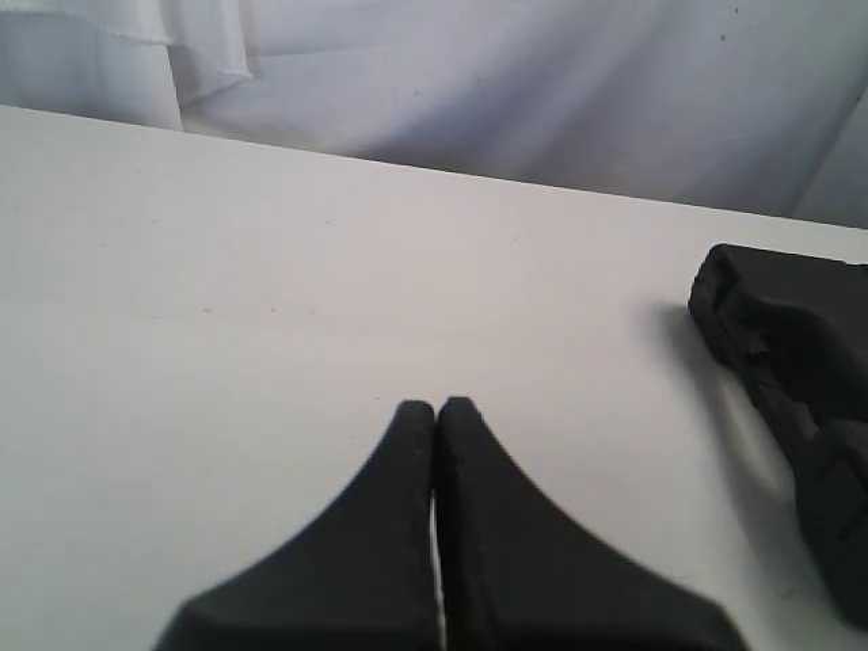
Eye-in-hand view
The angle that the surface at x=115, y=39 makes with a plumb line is 2°.
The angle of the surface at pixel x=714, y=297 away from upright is 7°.
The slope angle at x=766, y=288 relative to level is 1°.
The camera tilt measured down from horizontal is 36°.
